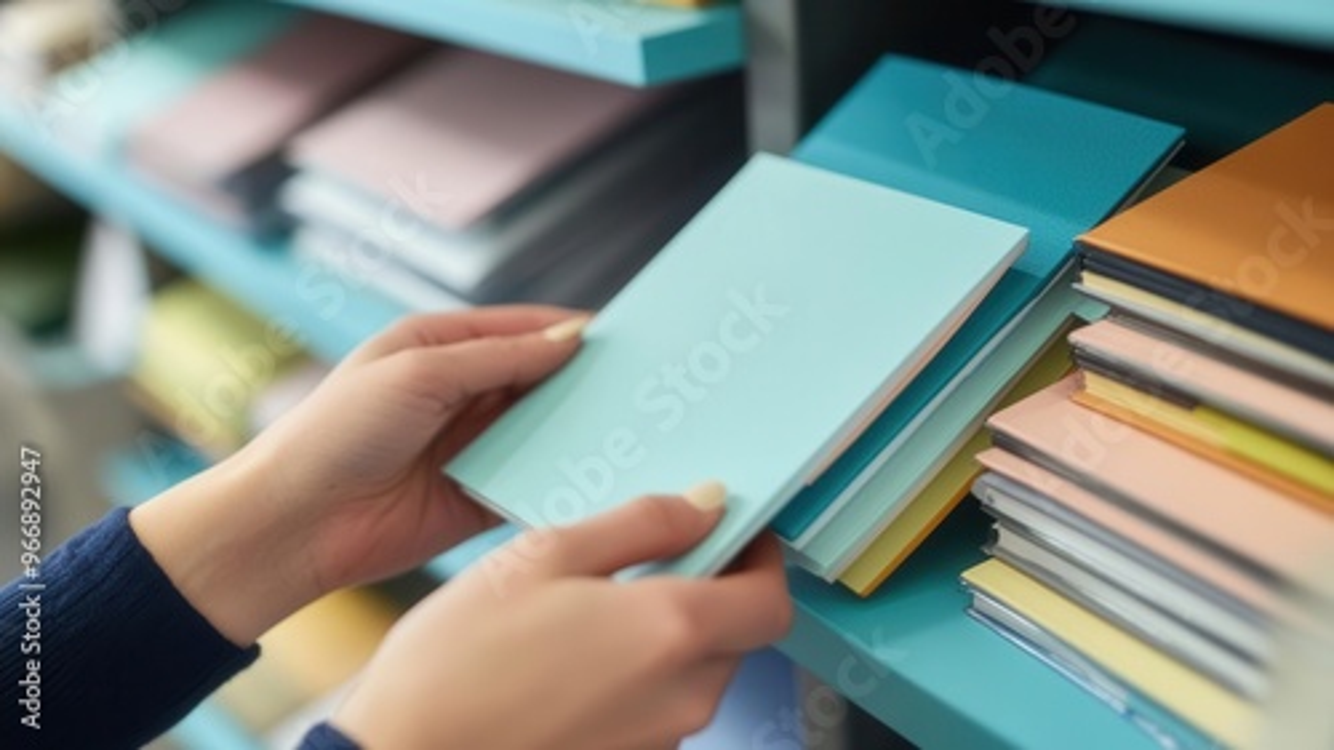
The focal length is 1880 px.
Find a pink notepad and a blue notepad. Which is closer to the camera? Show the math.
Pink notepad: pixel (468, 132), depth ≈ 94.0 cm
Blue notepad: pixel (745, 353), depth ≈ 66.2 cm
Comparison: 66.2 < 94.0
Closer to the camera: blue notepad
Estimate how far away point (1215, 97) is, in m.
0.721
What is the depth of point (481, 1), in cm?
80.1
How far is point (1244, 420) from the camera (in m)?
0.580
